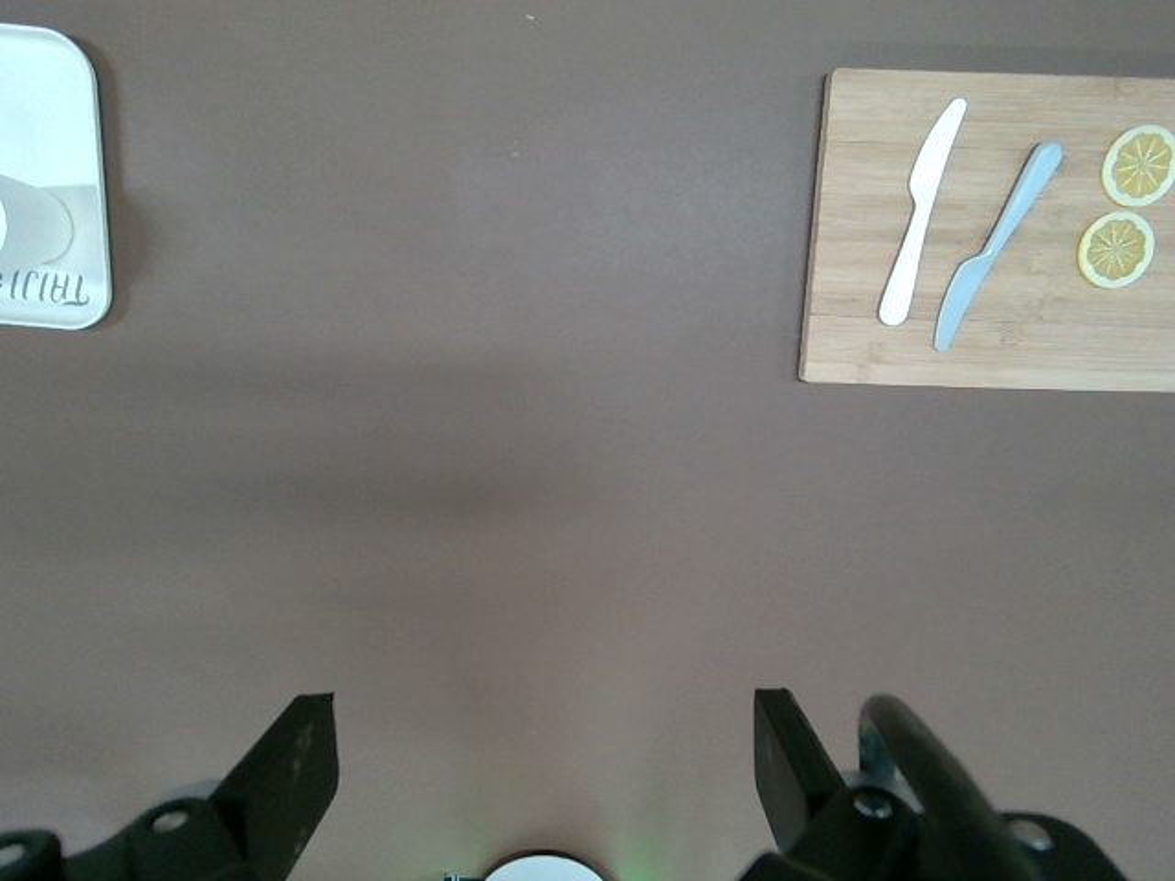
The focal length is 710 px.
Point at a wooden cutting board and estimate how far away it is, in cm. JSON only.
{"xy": [1041, 329], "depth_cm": 57.7}
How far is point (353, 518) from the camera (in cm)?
61.7
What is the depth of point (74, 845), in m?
0.686
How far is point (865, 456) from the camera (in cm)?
61.0
